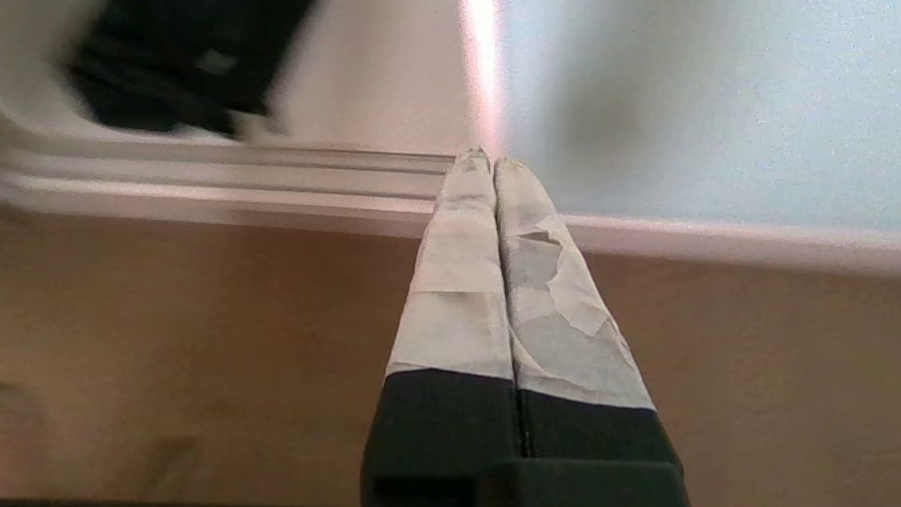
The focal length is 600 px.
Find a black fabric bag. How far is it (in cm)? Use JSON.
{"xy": [183, 47], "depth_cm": 93.9}
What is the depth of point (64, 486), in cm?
79.2
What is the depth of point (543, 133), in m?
0.65
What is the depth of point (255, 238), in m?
0.93
